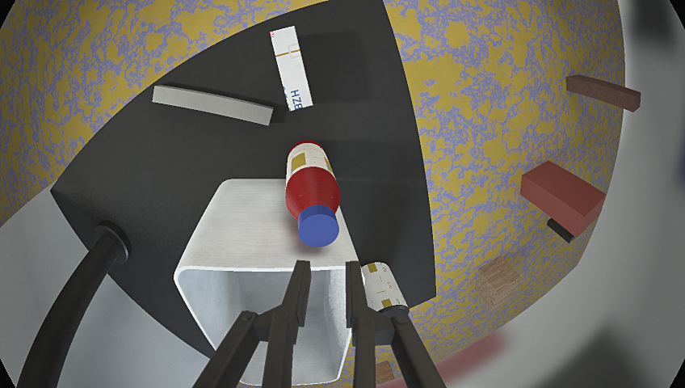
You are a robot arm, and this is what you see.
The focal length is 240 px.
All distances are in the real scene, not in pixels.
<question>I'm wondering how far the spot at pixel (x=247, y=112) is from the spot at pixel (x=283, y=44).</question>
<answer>9.7cm.</answer>
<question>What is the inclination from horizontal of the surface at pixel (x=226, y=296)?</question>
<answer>90 deg.</answer>
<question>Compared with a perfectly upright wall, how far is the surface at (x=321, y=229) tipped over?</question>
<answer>90 deg.</answer>
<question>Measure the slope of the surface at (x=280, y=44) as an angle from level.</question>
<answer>0 deg.</answer>
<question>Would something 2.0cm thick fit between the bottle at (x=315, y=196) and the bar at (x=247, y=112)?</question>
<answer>Yes.</answer>
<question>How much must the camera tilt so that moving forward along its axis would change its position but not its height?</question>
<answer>60 deg.</answer>
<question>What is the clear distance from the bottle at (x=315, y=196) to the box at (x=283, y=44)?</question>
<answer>4.9cm.</answer>
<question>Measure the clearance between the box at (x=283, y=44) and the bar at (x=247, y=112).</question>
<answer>2.1cm.</answer>
